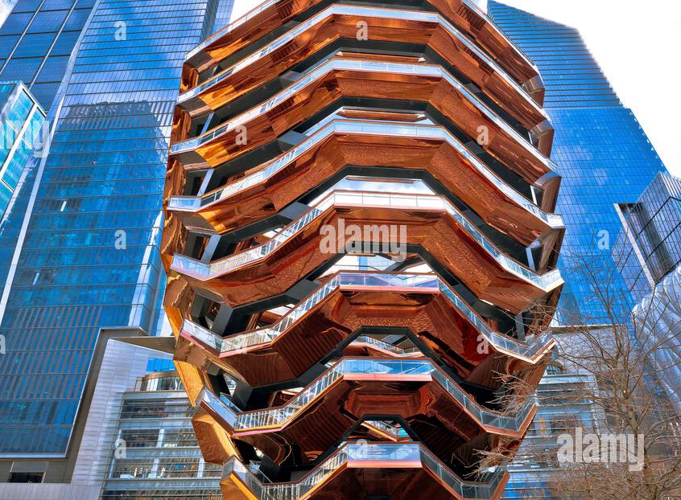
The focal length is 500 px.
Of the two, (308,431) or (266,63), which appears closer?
(308,431)

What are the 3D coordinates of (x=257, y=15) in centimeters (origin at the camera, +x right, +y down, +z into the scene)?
(-574, -1628, 3632)

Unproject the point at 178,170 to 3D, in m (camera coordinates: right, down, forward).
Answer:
(-11.21, -5.45, 35.86)

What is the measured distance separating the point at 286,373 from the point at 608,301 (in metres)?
19.9

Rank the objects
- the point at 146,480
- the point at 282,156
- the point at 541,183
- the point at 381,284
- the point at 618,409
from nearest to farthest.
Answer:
the point at 618,409 < the point at 381,284 < the point at 282,156 < the point at 541,183 < the point at 146,480

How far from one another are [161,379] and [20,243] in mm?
32480

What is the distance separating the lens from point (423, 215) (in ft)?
87.7

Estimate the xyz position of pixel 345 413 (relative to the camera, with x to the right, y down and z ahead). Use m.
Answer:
(0.30, 8.80, 26.53)

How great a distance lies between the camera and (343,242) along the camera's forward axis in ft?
91.9

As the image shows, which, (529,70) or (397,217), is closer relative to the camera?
(397,217)

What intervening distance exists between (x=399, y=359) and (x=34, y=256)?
72737 millimetres

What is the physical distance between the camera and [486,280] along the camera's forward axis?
2909cm

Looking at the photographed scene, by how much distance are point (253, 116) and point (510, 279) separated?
1835cm

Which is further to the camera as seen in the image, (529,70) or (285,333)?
(529,70)

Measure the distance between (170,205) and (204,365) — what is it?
10092mm

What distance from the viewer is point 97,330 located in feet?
230

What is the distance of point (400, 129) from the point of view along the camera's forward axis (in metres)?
28.3

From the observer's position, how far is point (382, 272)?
83.9 feet

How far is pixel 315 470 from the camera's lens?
23.7 meters

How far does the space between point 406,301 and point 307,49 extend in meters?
19.3

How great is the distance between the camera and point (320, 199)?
92.4 feet

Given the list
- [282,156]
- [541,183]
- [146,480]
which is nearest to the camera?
[282,156]

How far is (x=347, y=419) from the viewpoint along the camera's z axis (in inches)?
1053
